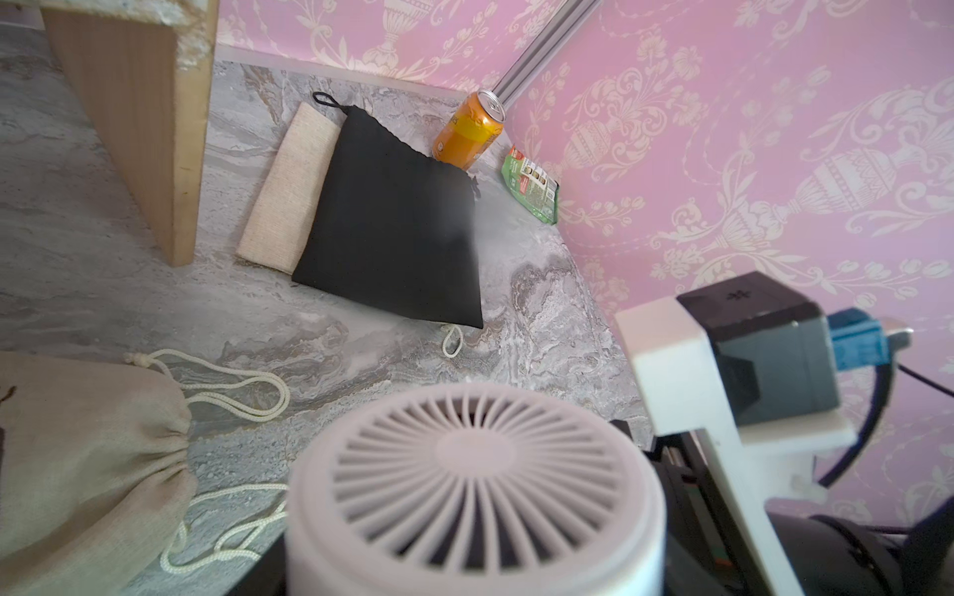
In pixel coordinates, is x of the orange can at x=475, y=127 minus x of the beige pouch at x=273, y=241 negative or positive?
Positive
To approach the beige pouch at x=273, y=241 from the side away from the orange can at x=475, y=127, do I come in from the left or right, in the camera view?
Left
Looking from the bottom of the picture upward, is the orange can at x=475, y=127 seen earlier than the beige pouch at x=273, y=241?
No
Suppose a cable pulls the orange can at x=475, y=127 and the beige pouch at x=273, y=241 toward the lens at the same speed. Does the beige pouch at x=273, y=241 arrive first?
Yes
